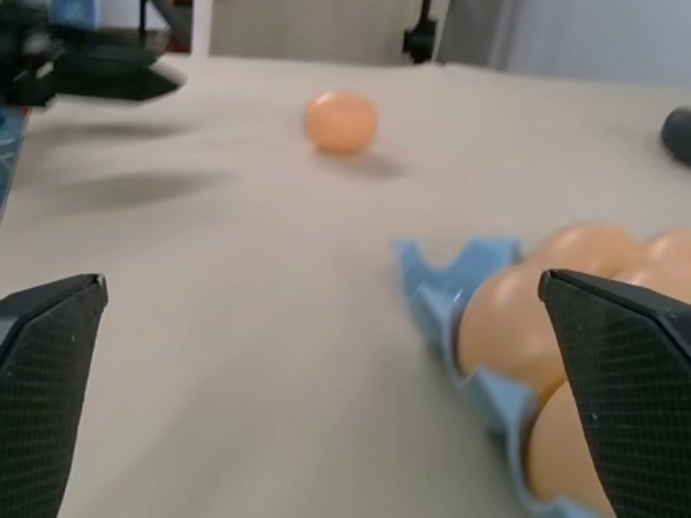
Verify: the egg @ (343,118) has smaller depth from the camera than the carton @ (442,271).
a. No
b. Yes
a
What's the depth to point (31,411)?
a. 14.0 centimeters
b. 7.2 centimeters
b
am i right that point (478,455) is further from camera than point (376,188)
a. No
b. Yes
a
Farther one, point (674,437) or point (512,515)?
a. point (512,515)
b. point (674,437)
a
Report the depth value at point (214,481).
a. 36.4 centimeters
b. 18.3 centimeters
b
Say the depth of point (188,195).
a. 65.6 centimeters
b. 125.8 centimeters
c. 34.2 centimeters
c
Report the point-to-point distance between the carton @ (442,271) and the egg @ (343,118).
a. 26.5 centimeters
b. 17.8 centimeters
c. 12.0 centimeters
b
